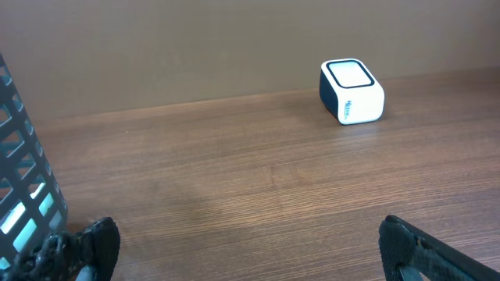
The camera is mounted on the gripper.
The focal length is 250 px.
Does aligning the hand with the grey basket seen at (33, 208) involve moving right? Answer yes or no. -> no
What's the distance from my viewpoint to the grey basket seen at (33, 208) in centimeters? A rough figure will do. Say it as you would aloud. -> twenty-one centimetres
